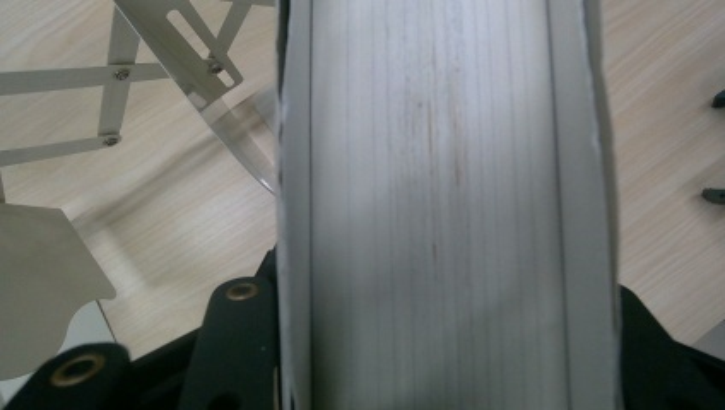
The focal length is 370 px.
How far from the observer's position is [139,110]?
291mm

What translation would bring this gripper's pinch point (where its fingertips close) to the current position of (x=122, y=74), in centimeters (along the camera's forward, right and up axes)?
(7.6, -13.4, 7.5)

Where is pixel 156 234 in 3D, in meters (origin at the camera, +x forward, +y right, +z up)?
(0.284, -0.159, -0.023)

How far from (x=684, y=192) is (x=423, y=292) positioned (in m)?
0.362

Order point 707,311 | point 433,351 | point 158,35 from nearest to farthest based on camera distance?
1. point 433,351
2. point 158,35
3. point 707,311

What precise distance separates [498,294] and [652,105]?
0.354 meters

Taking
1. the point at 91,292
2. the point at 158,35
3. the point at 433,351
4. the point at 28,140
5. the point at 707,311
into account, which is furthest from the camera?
the point at 707,311

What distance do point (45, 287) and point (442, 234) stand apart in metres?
0.241

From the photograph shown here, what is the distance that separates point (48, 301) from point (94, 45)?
0.206 m

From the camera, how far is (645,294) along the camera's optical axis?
0.304 meters

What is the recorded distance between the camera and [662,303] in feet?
0.999

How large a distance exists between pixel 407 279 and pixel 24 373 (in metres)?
0.197

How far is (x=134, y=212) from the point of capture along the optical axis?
28.4 centimetres

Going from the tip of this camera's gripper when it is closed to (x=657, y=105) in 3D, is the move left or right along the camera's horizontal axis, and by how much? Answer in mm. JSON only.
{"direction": "right", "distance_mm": 245}

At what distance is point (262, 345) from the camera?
61 millimetres

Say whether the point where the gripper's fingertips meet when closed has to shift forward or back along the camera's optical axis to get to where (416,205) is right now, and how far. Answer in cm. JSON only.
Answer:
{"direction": "back", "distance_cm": 4.6}

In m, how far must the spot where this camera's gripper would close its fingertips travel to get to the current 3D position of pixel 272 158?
0.204

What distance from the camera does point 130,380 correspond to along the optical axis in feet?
0.199

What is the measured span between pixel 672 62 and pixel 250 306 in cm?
41.1

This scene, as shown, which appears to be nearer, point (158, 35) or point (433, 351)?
point (433, 351)

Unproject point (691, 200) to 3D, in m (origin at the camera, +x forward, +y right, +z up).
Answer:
(0.313, 0.280, 0.004)

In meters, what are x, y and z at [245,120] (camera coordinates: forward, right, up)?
(0.296, -0.094, 0.068)

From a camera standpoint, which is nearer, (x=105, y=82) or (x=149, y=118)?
(x=105, y=82)

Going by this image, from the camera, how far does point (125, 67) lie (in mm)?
186

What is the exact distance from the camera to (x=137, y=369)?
6.3cm

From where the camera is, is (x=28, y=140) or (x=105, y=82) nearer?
(x=105, y=82)

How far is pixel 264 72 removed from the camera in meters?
0.300
